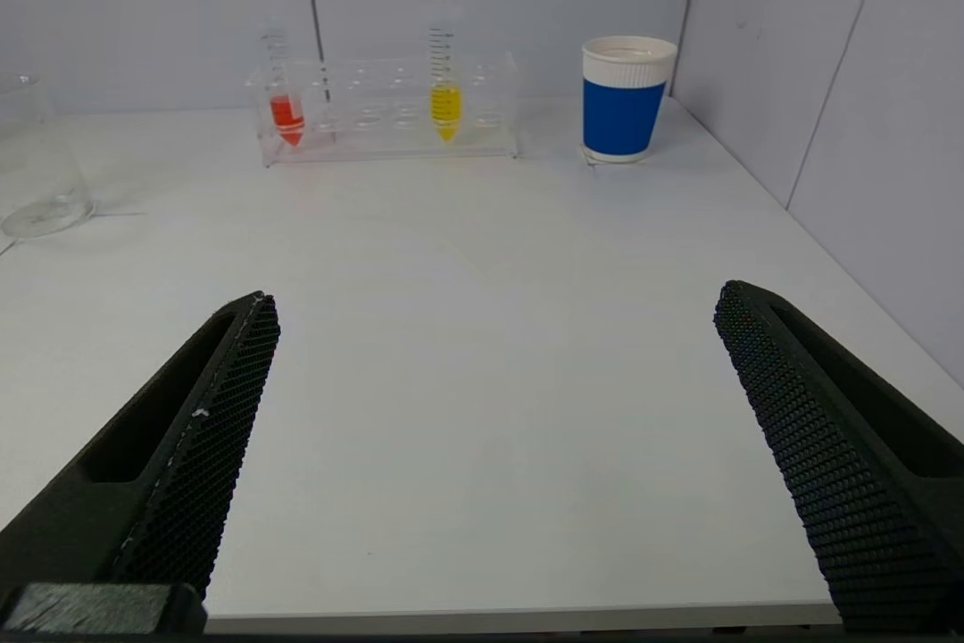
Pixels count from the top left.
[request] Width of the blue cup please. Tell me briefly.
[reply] 62 mm, roughly.
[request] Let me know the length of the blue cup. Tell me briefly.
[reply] I'd guess 106 mm.
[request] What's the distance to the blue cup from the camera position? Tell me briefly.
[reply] About 450 mm.
